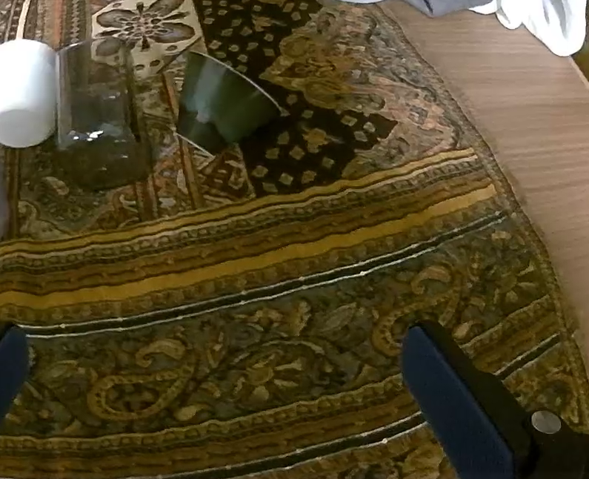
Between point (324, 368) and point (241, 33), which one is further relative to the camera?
point (241, 33)

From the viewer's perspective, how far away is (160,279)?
275 millimetres

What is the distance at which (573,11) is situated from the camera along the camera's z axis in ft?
1.201

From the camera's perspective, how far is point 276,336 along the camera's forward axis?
26.4 centimetres

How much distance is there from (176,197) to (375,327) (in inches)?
6.14

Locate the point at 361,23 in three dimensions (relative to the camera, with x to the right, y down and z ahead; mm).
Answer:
(69, -197, 389)

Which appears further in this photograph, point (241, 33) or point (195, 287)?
point (241, 33)

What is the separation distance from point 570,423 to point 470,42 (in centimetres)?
33.8

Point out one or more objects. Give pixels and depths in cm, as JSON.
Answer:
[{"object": "round wooden table", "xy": [576, 158], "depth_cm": 33.6}]

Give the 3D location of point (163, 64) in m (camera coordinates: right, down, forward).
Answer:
(-0.109, -0.149, 0.357)

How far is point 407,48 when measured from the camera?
14.83 inches

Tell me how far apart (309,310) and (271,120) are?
0.147 m

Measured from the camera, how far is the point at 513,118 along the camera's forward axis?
1.148 ft

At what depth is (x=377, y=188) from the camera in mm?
311

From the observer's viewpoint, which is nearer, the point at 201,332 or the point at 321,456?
the point at 321,456

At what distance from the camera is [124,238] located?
0.935ft

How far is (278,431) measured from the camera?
240 millimetres

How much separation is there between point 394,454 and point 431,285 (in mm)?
106
